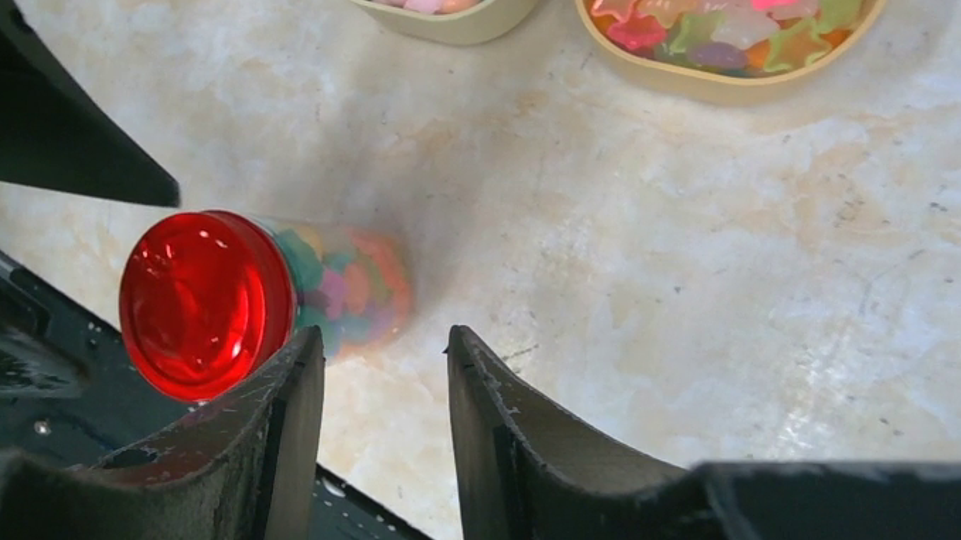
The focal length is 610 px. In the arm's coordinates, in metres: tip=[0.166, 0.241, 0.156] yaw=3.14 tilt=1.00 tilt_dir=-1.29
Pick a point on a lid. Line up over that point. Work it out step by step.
Lid: at (203, 301)
Spot straight below the gripper: (516, 319)
Error right in the picture ≈ -0.072 m
Error up in the picture ≈ 0.008 m
Picture right, in the arm's axes = (cos(yaw), sin(yaw)) = (cos(3.14), sin(3.14)) = (-1.000, 0.002)
Picture up, in the arm's axes = (-sin(yaw), cos(yaw)) = (-0.002, -1.000)
Move = error right × picture right + error up × picture up = -0.072 × (-1.000, 0.002) + 0.008 × (-0.002, -1.000) = (0.072, -0.008) m
New position = tip + move = (0.166, 0.241) + (0.072, -0.008) = (0.238, 0.233) m
Length of the move = √(0.072² + (-0.008)²) = 0.072 m
Lined up already (within 0.02 m)? 0.072 ≥ 0.02, so no
